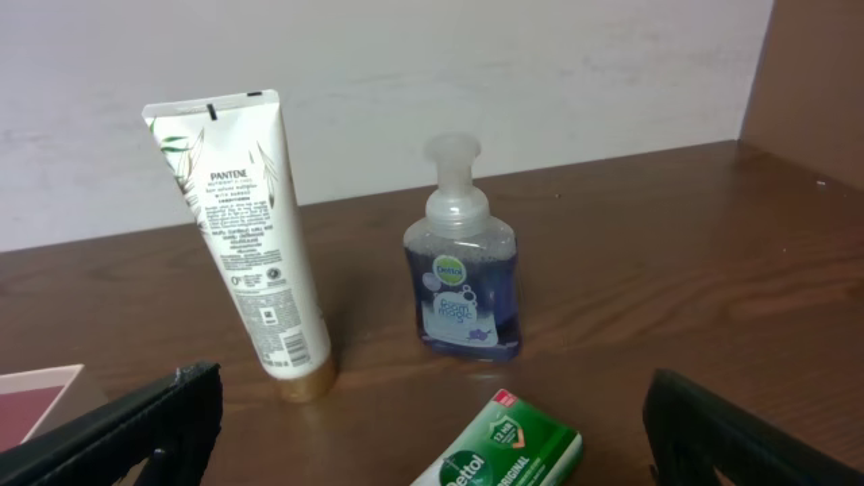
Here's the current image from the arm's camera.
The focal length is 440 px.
| tool tip to the white tube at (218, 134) (cm) | 20 |
| the green packet sideways distance from gripper (cm; count right as positive) | 4 |
| sensor-to-green packet distance (cm) | 22 |
| wrist frame vert delta from the tool axis to the green packet (cm; count down as positive) | 12 |
